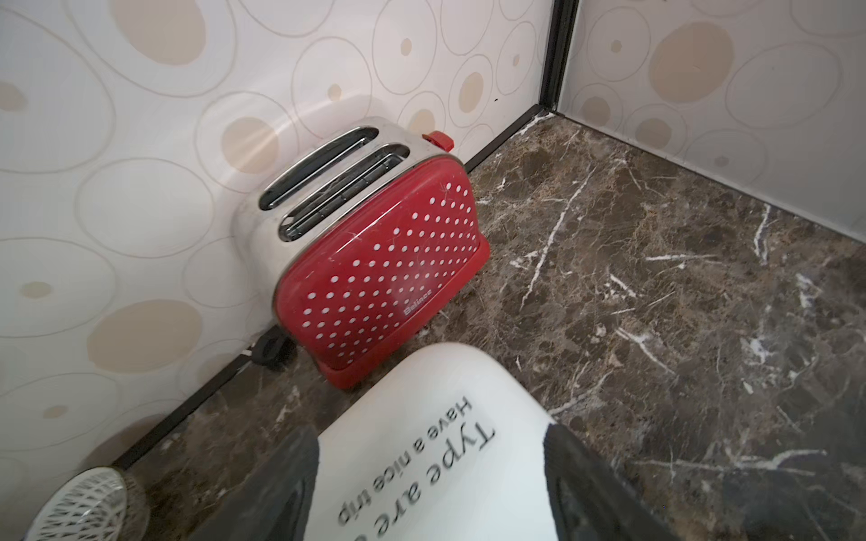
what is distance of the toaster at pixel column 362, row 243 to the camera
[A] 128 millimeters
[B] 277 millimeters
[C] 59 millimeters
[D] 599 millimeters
B
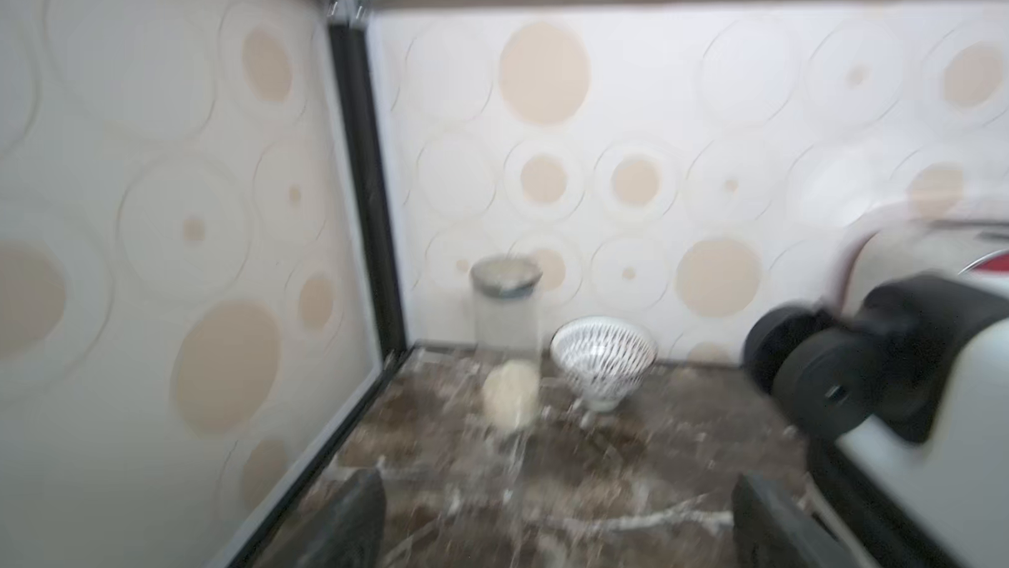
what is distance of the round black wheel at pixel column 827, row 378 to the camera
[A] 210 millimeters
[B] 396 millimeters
A
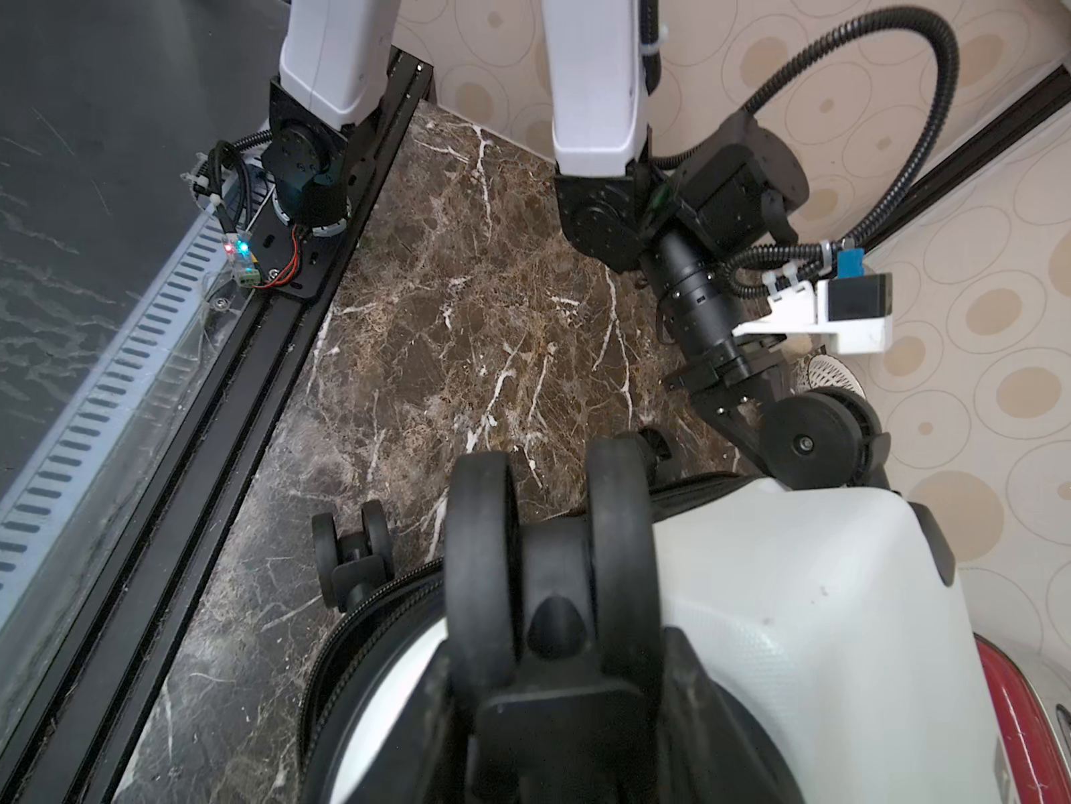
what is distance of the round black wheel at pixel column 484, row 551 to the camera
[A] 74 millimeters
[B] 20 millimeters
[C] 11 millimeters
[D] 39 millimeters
A
